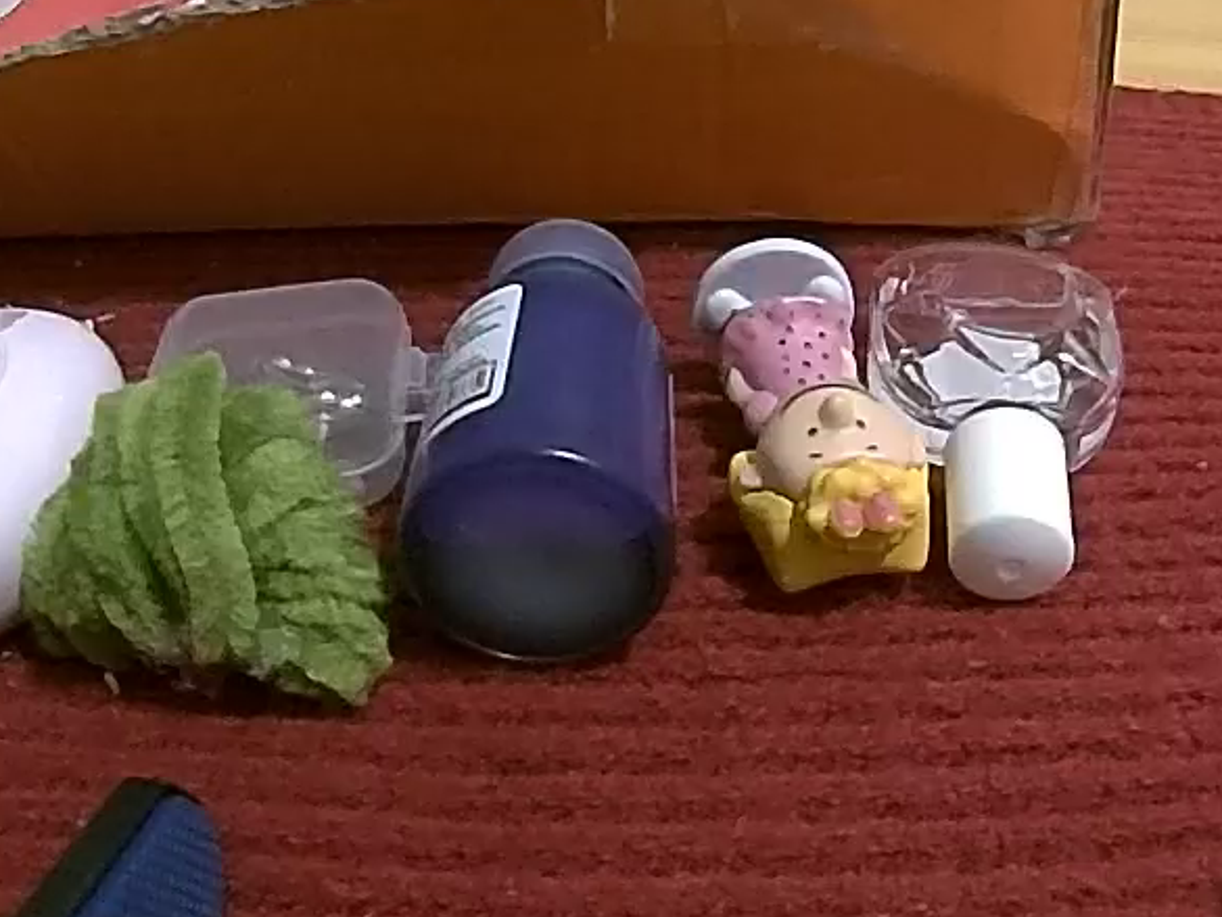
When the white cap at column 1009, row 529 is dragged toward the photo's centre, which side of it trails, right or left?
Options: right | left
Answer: right
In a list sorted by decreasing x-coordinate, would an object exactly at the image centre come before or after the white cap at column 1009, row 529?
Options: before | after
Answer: after
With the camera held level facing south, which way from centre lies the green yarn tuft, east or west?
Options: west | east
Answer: east
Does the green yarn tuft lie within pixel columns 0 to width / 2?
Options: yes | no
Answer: yes
